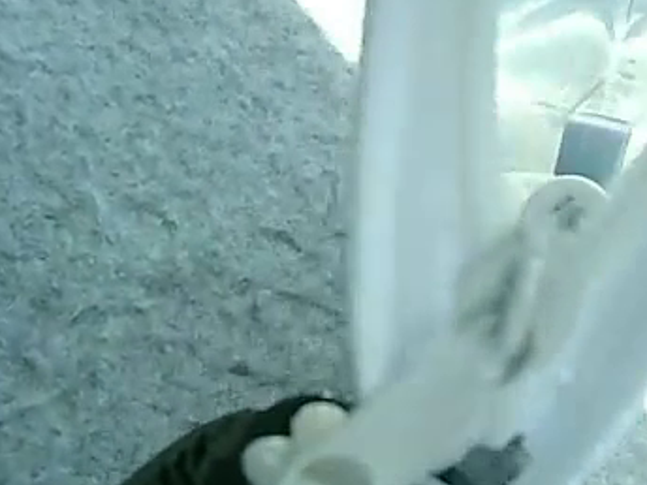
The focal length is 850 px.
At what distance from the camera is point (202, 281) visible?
0.237 metres

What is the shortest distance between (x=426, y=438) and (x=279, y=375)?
131mm

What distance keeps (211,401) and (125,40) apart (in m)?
0.131

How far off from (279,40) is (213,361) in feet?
0.440

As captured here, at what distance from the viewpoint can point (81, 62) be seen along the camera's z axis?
0.271 metres

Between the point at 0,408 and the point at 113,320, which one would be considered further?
the point at 113,320

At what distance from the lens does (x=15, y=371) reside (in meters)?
0.206

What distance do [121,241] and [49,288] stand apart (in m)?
0.024

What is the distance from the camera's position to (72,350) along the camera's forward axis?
0.701 feet

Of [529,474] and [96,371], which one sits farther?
[96,371]

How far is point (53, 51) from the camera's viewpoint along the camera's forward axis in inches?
10.65

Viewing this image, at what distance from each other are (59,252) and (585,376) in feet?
0.557

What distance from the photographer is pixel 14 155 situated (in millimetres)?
243

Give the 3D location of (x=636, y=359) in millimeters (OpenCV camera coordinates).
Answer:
(33, 12, 88)

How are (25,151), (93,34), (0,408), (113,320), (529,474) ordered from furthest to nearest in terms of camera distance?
(93,34)
(25,151)
(113,320)
(0,408)
(529,474)

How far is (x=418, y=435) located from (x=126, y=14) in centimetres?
22.9

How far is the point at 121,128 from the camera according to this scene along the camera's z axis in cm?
26.1

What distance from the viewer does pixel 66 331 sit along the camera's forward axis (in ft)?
0.709

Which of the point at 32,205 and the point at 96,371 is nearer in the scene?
the point at 96,371

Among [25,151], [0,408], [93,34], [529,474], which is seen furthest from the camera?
[93,34]

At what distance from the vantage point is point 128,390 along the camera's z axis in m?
0.212

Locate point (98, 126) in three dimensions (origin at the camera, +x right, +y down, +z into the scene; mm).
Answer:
(-67, -34, 258)

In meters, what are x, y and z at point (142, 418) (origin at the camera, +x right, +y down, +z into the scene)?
(-0.045, 0.043, 0.208)
